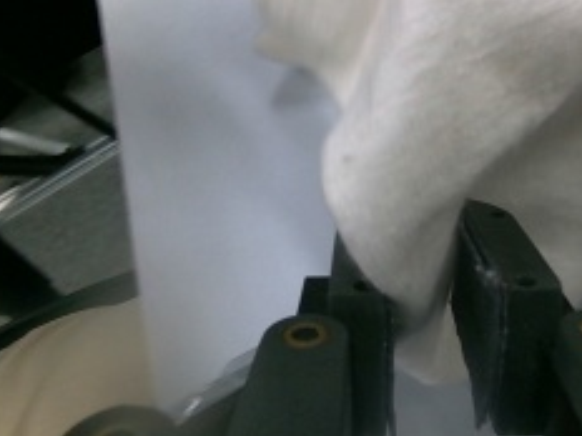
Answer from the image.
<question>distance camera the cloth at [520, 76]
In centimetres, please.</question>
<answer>I'd estimate 7.1cm.</answer>
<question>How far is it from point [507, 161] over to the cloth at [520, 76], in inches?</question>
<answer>Around 1.0in, point to point.</answer>
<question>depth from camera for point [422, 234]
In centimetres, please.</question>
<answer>8.4cm, roughly.</answer>
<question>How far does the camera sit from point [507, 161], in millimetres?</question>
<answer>92mm or so.</answer>
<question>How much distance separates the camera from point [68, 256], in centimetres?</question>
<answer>Estimated at 130.0cm.</answer>
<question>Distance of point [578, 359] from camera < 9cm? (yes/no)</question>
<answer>yes</answer>
